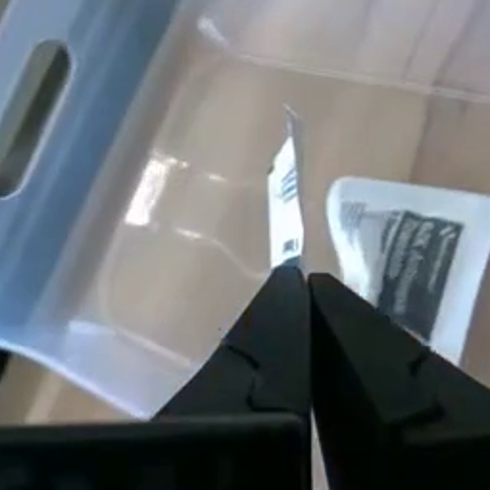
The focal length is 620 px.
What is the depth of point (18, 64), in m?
0.203
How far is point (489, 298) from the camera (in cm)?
18.3
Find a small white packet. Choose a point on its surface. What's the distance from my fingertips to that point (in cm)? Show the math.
Where the fingertips would meet: pixel (314, 298), depth ≈ 11.0 cm
Small white packet: pixel (412, 231), depth ≈ 19.0 cm
Ahead = object depth − fingertip depth = 19.0 − 11.0 = 8.0 cm
Right of the fingertips ≈ 3.7 cm
Down from the fingertips ≈ -0.6 cm
Distance = √(ahead² + right² + down²) = √(8.0² + 3.7² + (-0.6)²) = 8.8 cm
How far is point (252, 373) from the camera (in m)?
0.069
